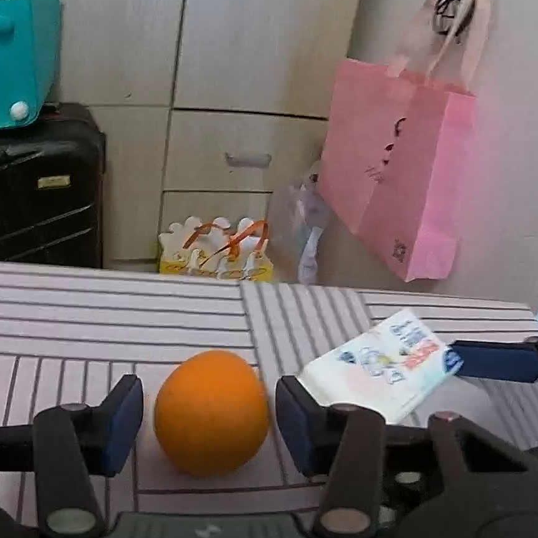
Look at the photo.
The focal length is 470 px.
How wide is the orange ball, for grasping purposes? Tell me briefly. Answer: 39 millimeters, roughly.
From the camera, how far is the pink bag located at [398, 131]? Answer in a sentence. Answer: I'd estimate 604 millimeters.
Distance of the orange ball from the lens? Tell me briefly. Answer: Somewhere near 142 millimeters.
